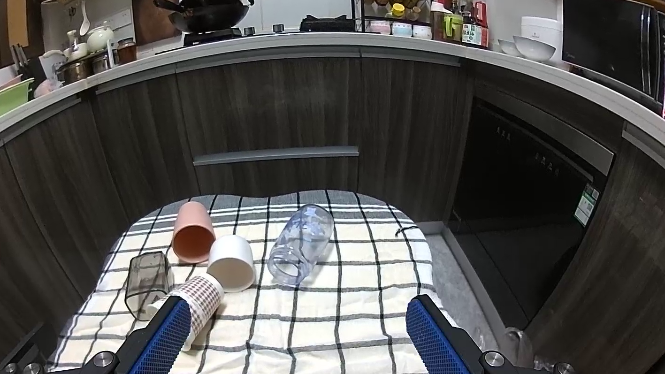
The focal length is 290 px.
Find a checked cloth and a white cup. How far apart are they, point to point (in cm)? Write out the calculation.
Checked cloth: at (294, 366), depth ≈ 30.9 cm
White cup: at (231, 261), depth ≈ 38.1 cm
Offset in the image plane ≈ 14.3 cm
Depth offset = 38.1 - 30.9 = 7.2 cm
Straight-line distance = sqrt(offset in the image plane^2 + depth offset^2) = sqrt(14.3^2 + 7.2^2) = 16.0 cm
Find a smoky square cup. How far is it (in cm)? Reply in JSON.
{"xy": [145, 275], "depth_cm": 37.2}
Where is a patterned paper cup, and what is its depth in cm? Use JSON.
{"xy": [202, 295], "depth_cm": 34.3}
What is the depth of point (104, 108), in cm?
84.2
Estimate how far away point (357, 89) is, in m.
0.851
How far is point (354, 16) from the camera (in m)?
1.128
